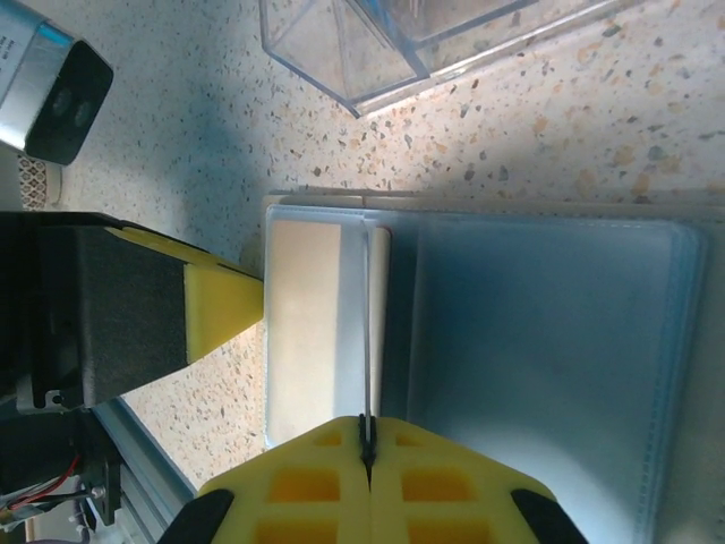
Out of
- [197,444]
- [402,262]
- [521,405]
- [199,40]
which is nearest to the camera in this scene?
[521,405]

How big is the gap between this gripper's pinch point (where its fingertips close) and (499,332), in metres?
0.04

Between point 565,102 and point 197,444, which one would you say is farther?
point 197,444

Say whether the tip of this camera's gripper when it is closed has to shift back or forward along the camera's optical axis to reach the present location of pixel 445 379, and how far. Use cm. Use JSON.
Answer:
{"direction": "forward", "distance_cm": 2.9}

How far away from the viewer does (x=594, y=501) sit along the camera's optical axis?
0.10 meters

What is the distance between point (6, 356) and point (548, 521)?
15.9 cm

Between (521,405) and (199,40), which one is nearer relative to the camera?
(521,405)

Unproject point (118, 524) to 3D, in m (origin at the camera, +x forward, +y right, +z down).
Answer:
(0.373, -0.209, 0.211)

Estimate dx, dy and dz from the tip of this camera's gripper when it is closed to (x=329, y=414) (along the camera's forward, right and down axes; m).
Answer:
(0.055, -0.013, 0.011)

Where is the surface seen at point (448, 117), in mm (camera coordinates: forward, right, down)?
(121, 23, -43)

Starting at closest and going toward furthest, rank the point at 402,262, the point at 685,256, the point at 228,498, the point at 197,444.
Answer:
the point at 228,498 < the point at 685,256 < the point at 402,262 < the point at 197,444

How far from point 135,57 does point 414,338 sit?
0.26 m

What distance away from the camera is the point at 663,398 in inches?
3.43

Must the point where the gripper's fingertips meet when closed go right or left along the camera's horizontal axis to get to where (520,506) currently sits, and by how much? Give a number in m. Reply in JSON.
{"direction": "right", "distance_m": 0.019}

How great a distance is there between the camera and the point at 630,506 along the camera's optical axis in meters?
0.09

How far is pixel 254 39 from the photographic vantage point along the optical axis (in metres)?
0.18

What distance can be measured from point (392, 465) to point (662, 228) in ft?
0.22

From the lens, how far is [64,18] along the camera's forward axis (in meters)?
0.37

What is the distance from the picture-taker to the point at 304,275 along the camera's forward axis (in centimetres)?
15.3

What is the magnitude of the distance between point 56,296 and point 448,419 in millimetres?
127

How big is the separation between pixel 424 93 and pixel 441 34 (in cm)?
1.5

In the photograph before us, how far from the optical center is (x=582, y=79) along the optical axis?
9.6 centimetres

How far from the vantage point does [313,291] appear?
15.0 centimetres

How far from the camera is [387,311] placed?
0.430 ft

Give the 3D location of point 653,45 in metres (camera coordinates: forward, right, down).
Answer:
(0.087, 0.057, -0.046)

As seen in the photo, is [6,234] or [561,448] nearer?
[561,448]

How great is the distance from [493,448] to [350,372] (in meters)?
0.05
